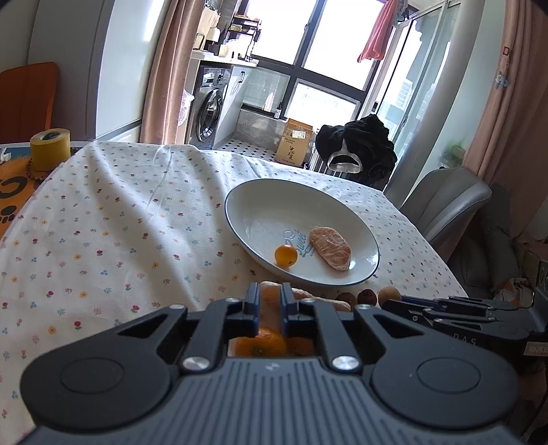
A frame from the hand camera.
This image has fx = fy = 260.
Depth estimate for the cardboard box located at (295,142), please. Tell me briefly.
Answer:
About 2.455 m from the camera.
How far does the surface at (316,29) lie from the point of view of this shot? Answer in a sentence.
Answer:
It's about 2.050 m away.
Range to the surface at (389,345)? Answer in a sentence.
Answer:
It's about 0.062 m away.
